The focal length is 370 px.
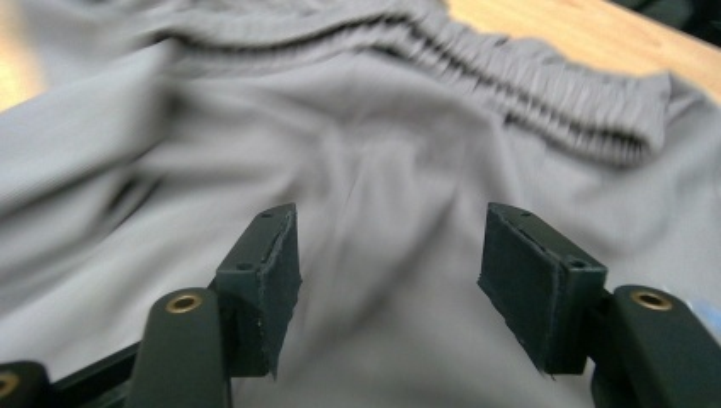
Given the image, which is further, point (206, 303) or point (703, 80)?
point (703, 80)

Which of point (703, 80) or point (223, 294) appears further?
point (703, 80)

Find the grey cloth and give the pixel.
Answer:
(383,255)

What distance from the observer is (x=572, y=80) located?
210 millimetres

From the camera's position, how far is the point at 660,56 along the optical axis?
225mm

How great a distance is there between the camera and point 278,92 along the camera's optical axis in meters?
0.195

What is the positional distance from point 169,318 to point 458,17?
231 millimetres

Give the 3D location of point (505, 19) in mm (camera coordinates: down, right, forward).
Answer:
(-115, 91, 230)

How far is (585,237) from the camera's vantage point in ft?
0.611

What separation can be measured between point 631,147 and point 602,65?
57 mm

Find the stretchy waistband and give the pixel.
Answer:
(545, 80)

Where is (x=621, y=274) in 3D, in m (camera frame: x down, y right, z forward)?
(0.035, 0.128, 0.179)

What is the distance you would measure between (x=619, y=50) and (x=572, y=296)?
0.734 ft

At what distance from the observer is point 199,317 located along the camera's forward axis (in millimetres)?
62

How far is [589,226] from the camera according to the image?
188 mm

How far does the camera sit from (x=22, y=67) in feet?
0.624

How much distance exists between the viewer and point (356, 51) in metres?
0.208

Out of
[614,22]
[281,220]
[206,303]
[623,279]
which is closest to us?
[206,303]

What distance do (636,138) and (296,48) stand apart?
0.631 feet
